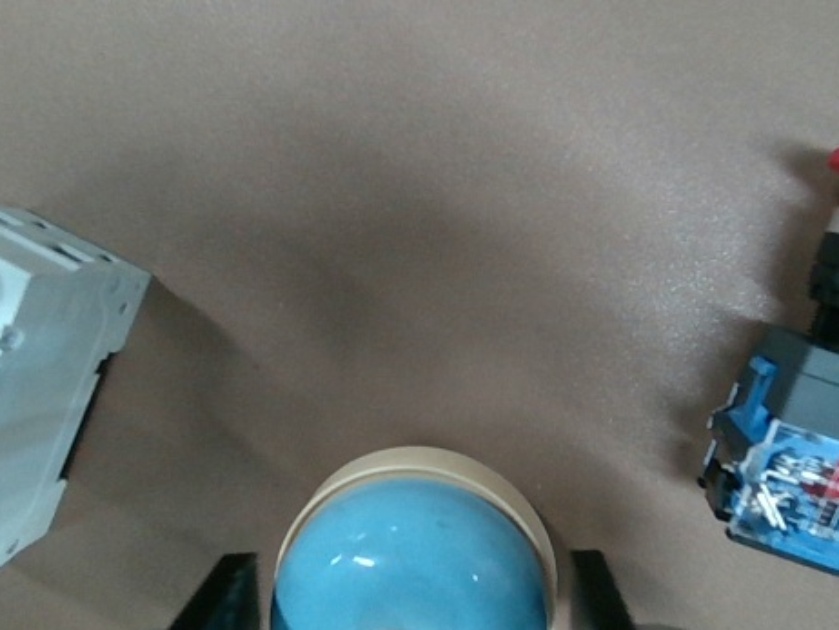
Q: Distance, please: fingertips to the blue bell at pixel <411, 620>. Measure in inches.
A: 1.4 inches
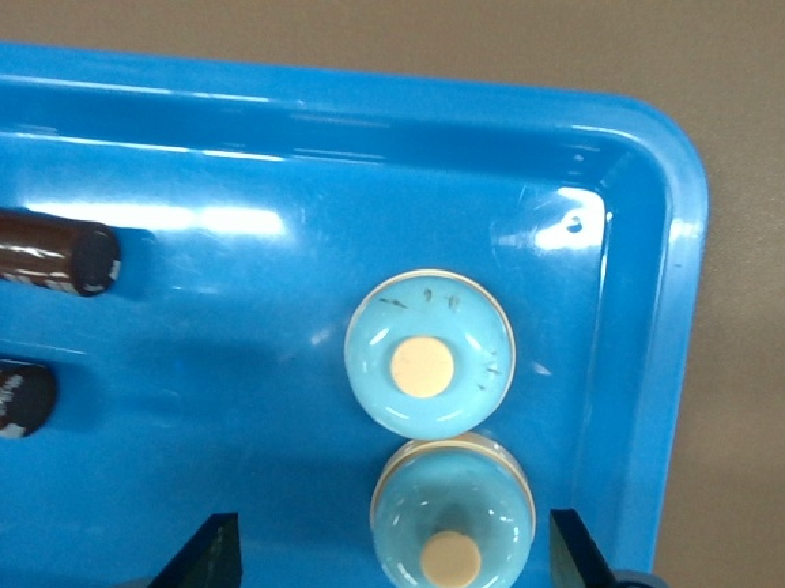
Q: Distance, please: fingertips to the cream button. Measure in inches.
A: 1.0 inches
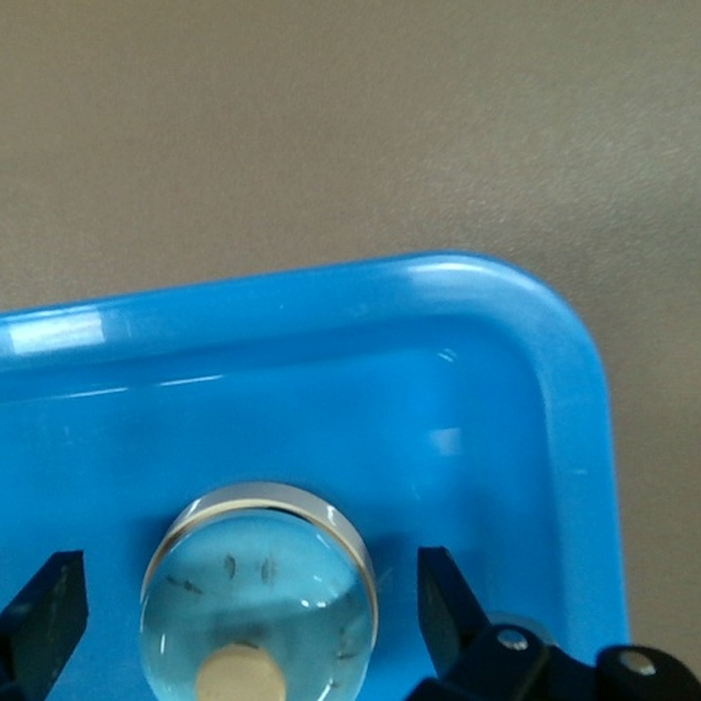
Q: Distance, please: fingertips to the light blue bell. Measure in inches.
A: 1.4 inches
